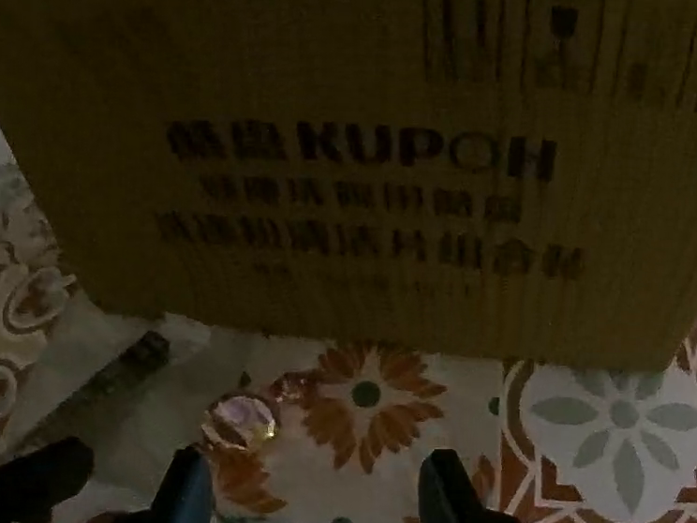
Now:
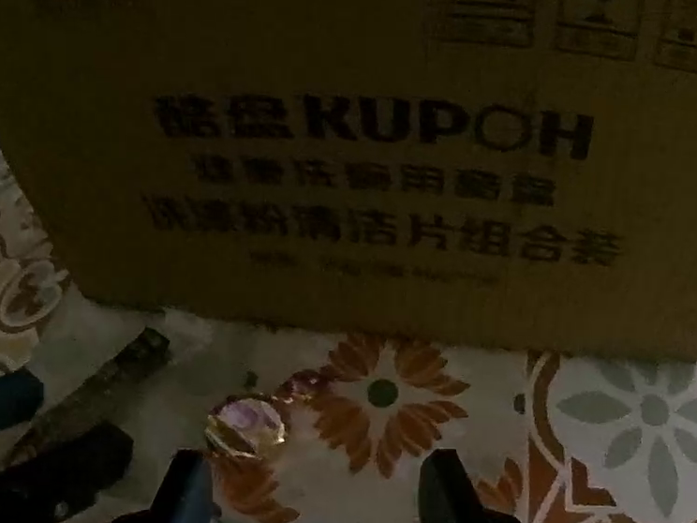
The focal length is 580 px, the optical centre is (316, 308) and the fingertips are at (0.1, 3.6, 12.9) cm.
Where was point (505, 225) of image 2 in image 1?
[478, 240]
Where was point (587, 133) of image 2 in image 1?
[551, 157]
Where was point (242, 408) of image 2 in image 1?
[236, 405]
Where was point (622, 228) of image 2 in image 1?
[586, 243]
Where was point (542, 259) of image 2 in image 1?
[514, 272]
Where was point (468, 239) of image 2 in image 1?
[445, 252]
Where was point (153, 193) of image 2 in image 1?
[162, 208]
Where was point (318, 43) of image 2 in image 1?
[311, 76]
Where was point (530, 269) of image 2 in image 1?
[505, 282]
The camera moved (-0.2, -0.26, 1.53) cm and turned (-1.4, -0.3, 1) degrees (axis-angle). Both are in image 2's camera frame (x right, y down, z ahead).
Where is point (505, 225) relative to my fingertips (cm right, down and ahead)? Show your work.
Match in image 1: (478, 240)
Lens distortion: small
Without the rotation = (478, 240) rotated by (1.4, 0.3, -1) degrees = (480, 223)
Shift in x = 480 − 505 = -25 px
Pixels from centre = 480 − 316 = 164 px
Depth = (focal length × move right − pixels from centre × move ahead) / shift = (580 × (-0.2) − 164 × 1.53) / (-25) = (-116 − 250.92) / (-25) = -366.92 / (-25) = 14.7 cm
Right of the camera ≈ 5.0 cm
Down from the camera ≈ -2.2 cm
Offset = (right, down, depth) − fingertips = (5.0, -2.2, 14.7) − (0.1, 3.6, 12.9) = (4.9, -5.8, 1.8) cm
Would closing now pinch that exact spot? no
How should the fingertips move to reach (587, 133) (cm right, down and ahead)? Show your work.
Match in image 1: (551, 157)
Lens distortion: too large to triangulate
Estimated depth ≈ 11.2 cm
Right of the camera ≈ 5.9 cm
Down from the camera ≈ -3.8 cm
Offset = (right, down, depth) − fingertips = (5.9, -3.8, 11.2) − (0.1, 3.6, 12.9) = (5.8, -7.4, -1.7) cm
Would closing now pinch that exact spot? no
